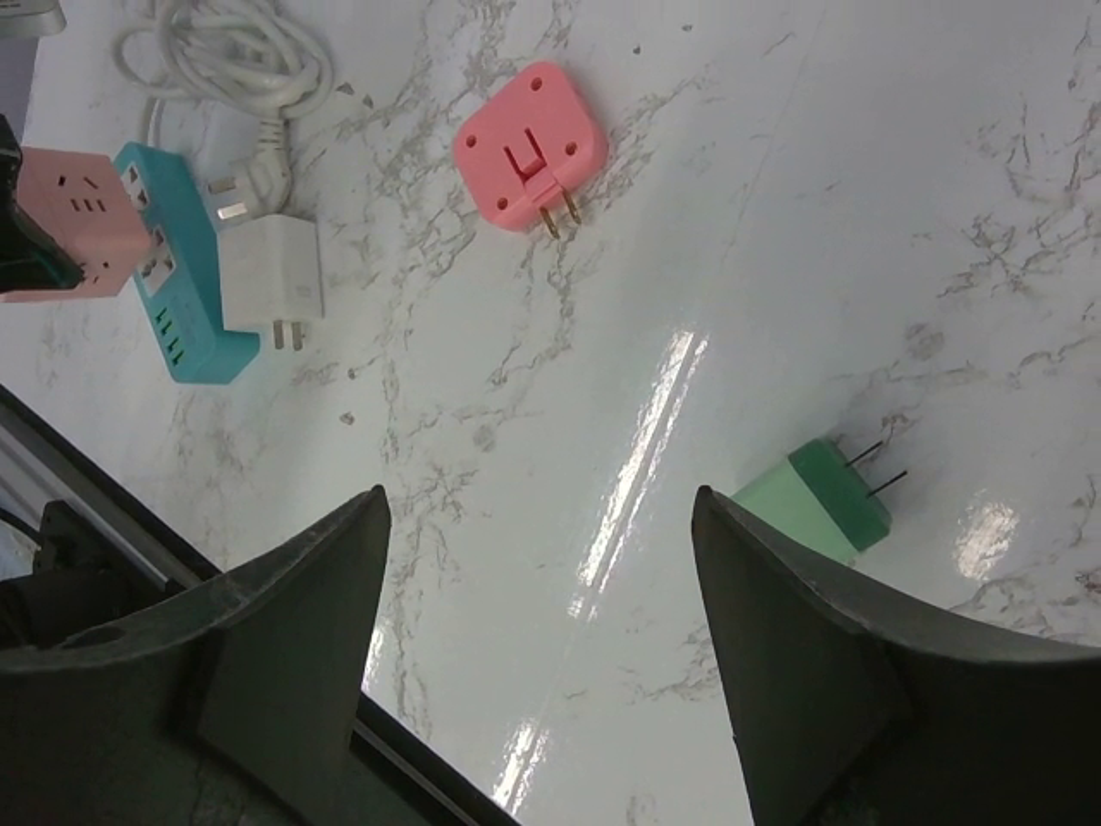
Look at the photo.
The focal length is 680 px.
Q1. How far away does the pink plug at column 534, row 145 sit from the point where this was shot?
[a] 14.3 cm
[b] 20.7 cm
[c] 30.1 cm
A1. [c]

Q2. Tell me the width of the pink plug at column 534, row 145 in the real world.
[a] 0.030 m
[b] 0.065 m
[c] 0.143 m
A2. [b]

